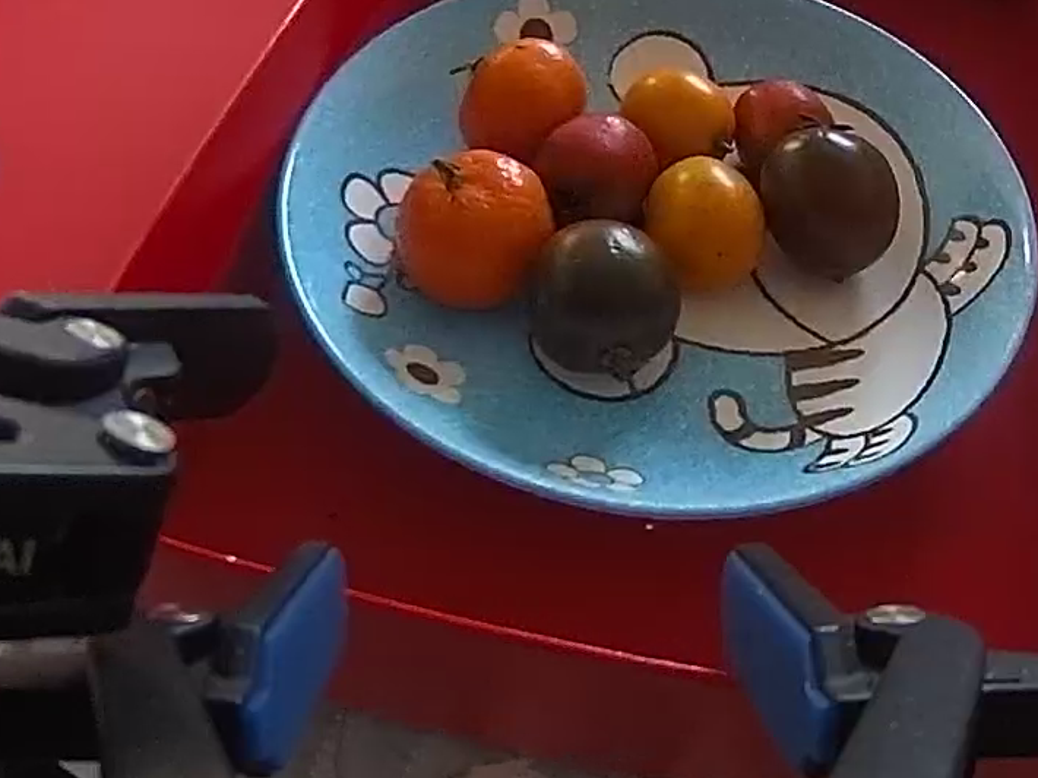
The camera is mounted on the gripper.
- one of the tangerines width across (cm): 3.8
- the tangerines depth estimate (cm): 26.8
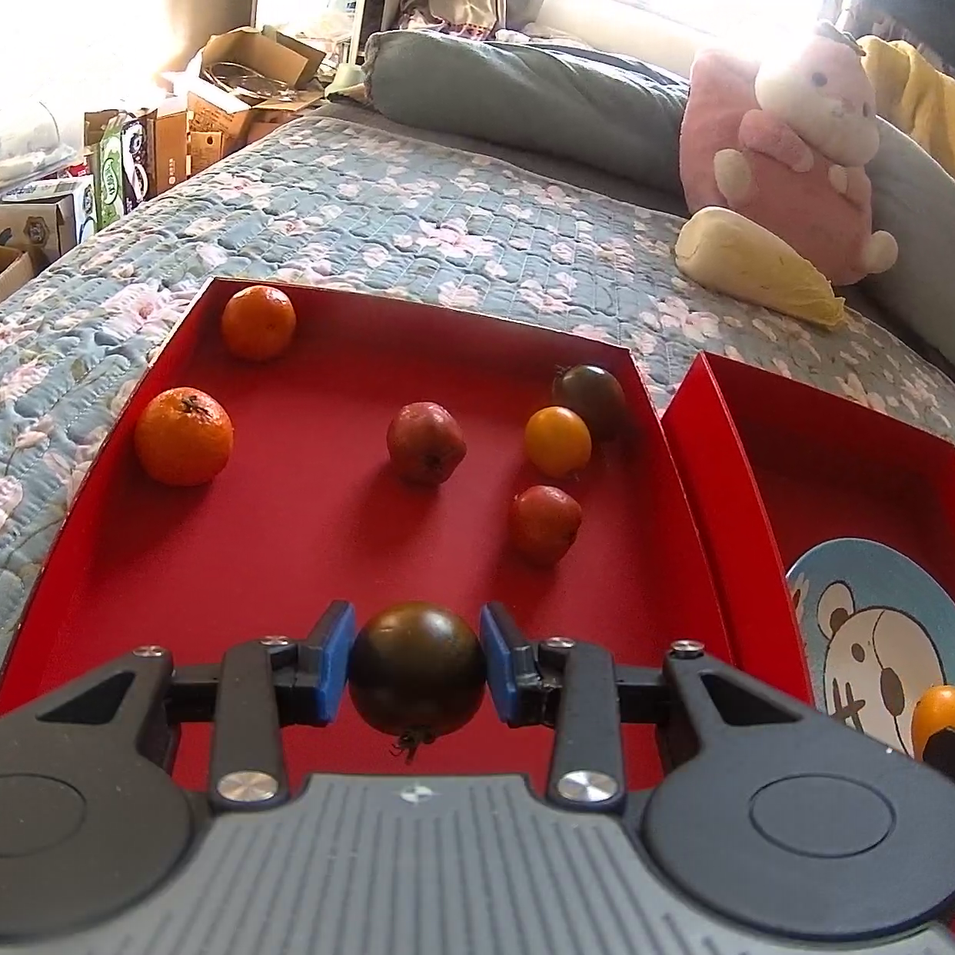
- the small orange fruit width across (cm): 3.1
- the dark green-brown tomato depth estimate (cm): 12.9
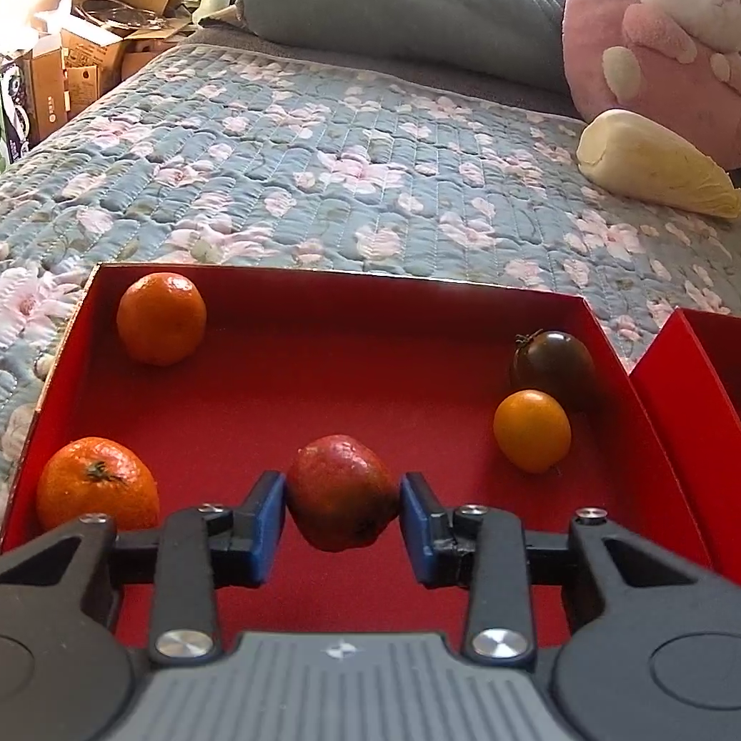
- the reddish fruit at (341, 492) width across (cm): 3.1
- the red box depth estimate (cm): 23.4
